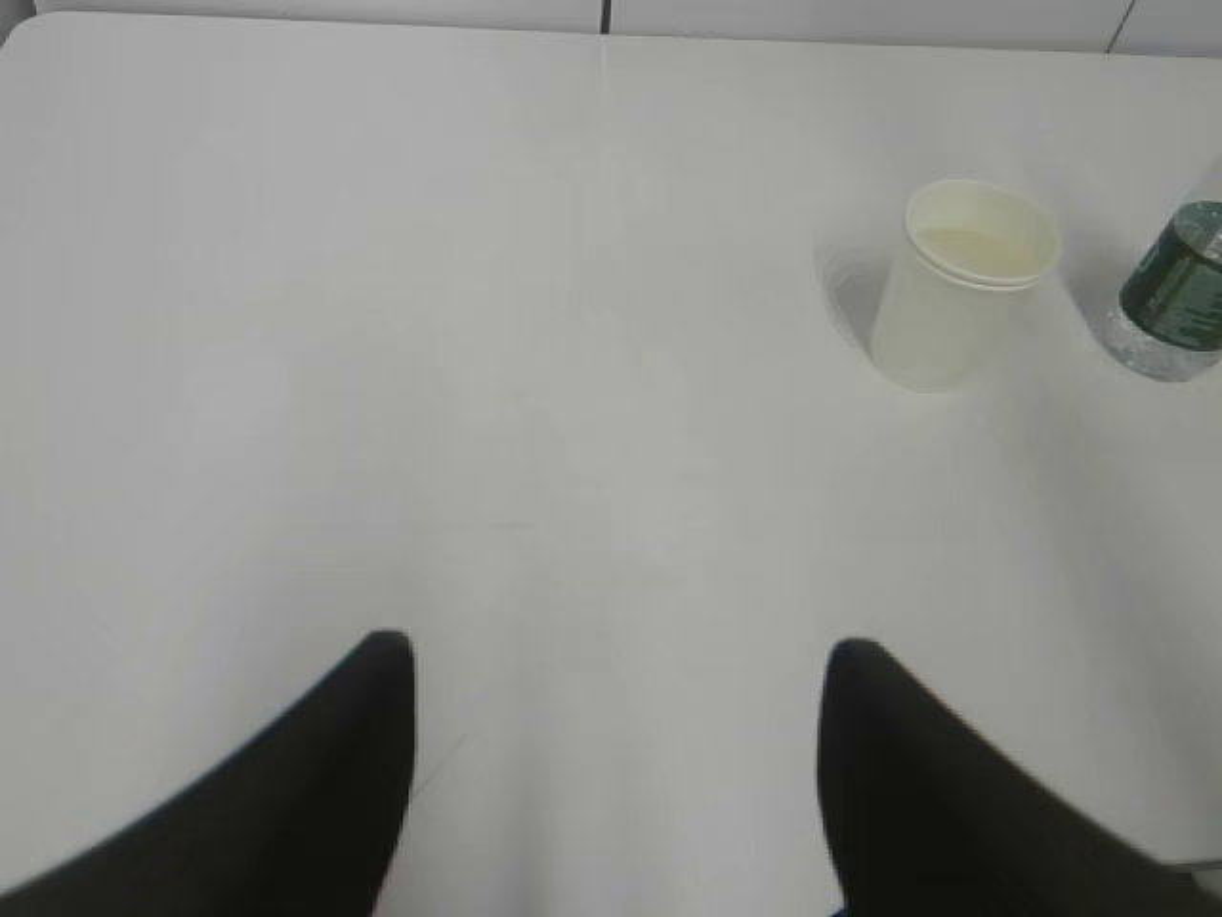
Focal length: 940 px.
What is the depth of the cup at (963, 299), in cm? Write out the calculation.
Real span ≈ 9.9 cm
Opposite edges: (939, 390), (994, 188)
Span in the image = √((994 − 939)² + (390 − 188)²) = 209 px
Depth = focal length × real span ÷ span in the image = 940 × 9.9 ÷ 209 = 44.5 cm
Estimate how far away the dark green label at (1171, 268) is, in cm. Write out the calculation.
Real span ≈ 6.0 cm
Opposite edges: (1171, 220), (1171, 342)
Span in the image = 342 − 220 = 122 px
Depth = focal length × real span ÷ span in the image = 940 × 6.0 ÷ 122 = 46.2 cm
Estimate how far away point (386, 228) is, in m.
0.51
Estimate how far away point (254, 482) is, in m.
0.40
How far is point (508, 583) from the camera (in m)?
0.38
